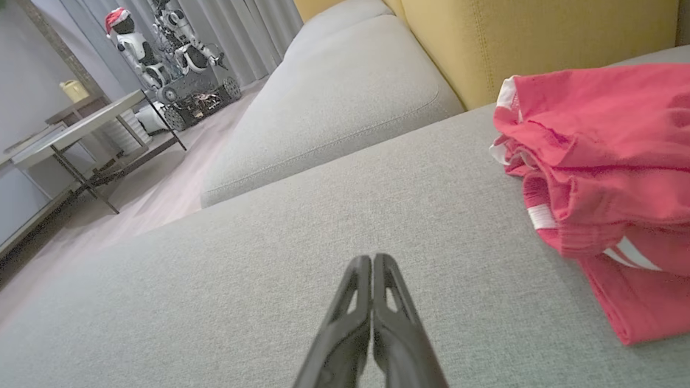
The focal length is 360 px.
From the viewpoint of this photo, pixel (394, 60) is 862 millimeters away.
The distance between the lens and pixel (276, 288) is 307 millimeters.
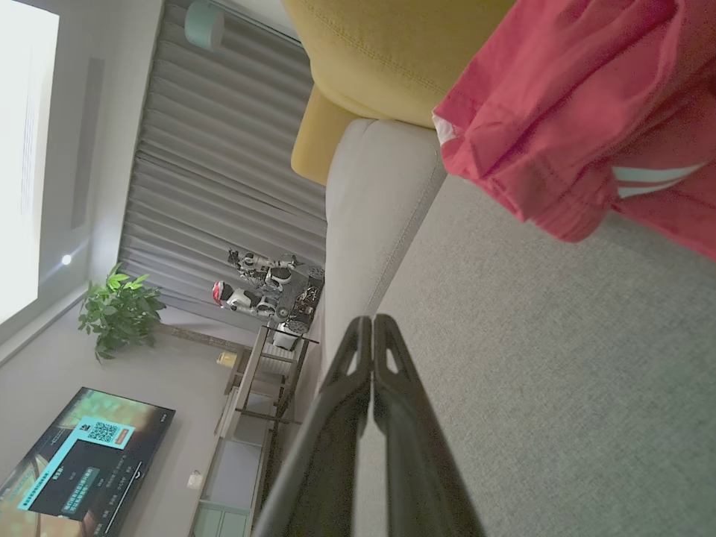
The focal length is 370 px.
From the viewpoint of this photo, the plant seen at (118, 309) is 3246 millimeters away.
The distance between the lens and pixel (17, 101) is 2538 millimeters.
